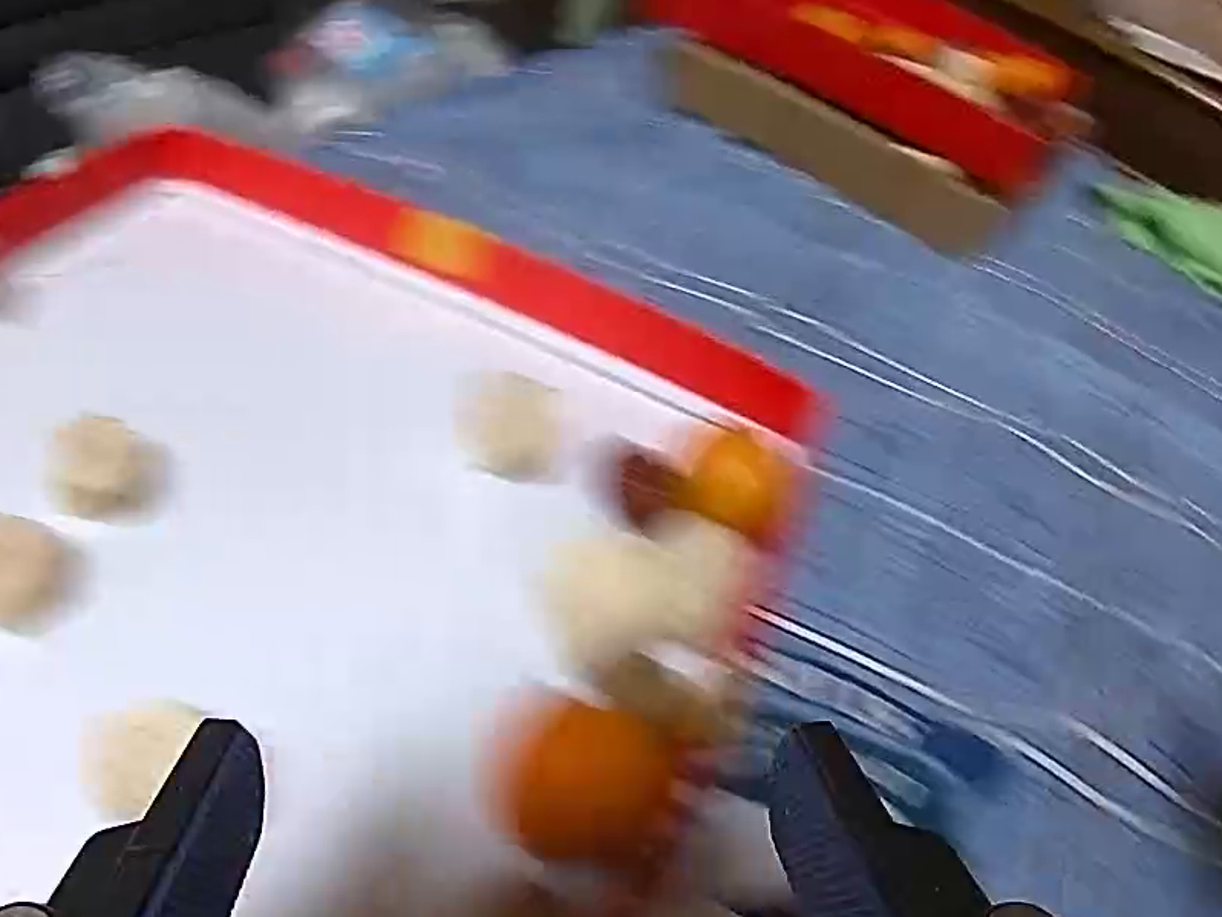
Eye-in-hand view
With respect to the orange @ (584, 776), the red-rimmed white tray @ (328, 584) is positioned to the left in the frame.
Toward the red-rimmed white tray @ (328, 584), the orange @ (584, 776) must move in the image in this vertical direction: up.
